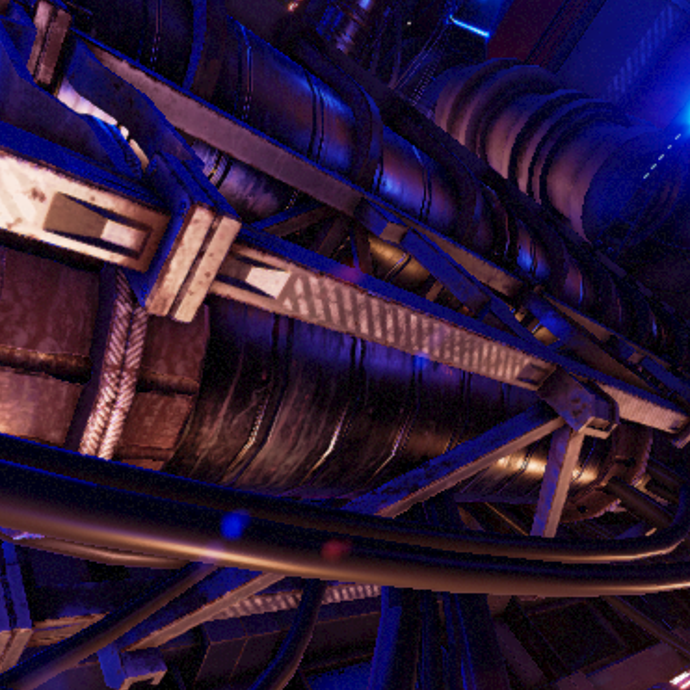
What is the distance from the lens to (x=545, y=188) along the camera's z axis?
1548 cm

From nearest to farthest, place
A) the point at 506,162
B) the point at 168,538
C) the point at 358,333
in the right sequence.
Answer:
1. the point at 168,538
2. the point at 358,333
3. the point at 506,162

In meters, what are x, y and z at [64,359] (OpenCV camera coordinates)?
(-0.93, 0.06, 1.97)

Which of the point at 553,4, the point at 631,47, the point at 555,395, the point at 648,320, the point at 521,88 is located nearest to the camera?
the point at 555,395

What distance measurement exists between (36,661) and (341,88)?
4.92 meters

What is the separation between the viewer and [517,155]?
16.2m

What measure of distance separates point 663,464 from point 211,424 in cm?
501

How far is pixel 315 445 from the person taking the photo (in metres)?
2.90

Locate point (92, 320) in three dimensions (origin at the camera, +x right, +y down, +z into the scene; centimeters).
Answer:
(-83, -7, 197)

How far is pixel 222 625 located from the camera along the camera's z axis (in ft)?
18.2

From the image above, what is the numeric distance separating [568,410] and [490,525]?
2.97 m

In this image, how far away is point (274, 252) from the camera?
1.98m

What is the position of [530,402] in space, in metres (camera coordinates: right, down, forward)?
(1.33, 0.44, 4.27)

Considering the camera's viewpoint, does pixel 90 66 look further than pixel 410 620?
Yes

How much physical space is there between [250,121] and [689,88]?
752 inches

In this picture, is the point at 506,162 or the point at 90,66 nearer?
the point at 90,66

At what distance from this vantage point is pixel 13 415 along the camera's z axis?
1.92m

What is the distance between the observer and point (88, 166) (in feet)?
5.40

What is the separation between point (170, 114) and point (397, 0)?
37758mm

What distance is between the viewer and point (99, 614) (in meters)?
2.64

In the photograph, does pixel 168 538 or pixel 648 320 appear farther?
pixel 648 320

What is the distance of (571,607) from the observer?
1158 centimetres

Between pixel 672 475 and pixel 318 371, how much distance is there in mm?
4614
